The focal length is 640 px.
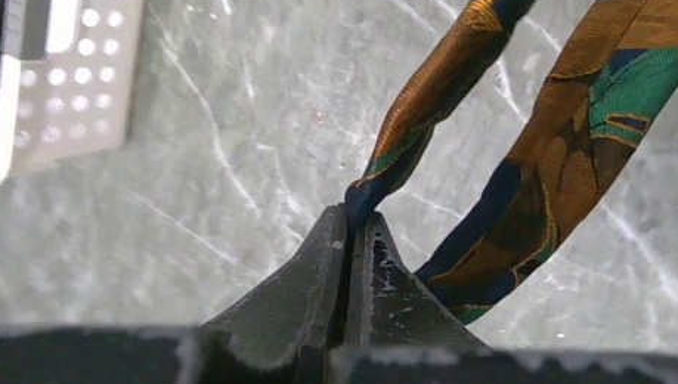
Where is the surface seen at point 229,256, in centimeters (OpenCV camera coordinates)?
(-5.8, 3.4, 35.4)

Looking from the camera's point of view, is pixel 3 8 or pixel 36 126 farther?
pixel 3 8

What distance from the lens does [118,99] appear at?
357mm

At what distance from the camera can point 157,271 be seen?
0.383 m

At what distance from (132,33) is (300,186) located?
4.94 inches

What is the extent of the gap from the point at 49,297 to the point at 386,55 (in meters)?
0.291

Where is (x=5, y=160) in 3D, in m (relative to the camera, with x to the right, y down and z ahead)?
(-0.150, -0.015, 0.298)

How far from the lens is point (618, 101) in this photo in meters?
0.139

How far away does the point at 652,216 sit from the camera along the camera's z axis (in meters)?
0.242

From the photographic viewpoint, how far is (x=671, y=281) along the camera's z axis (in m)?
0.243

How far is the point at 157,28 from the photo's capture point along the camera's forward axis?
0.348m

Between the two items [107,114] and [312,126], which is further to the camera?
[107,114]

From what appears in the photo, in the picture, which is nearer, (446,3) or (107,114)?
(446,3)

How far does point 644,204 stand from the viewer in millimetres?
242

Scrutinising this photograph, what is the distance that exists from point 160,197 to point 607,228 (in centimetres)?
24.1

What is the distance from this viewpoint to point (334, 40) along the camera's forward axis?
29.7 centimetres

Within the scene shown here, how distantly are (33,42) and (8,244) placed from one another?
0.695ft

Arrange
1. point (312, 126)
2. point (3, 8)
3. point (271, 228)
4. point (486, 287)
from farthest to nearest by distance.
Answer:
1. point (3, 8)
2. point (271, 228)
3. point (312, 126)
4. point (486, 287)

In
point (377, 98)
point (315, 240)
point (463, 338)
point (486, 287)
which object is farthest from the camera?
point (377, 98)

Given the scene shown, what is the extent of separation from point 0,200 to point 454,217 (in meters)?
0.321

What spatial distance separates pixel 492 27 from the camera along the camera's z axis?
121mm

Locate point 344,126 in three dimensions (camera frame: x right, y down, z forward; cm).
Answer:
(0.3, -3.2, 30.2)

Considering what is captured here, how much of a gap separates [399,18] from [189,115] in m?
0.133
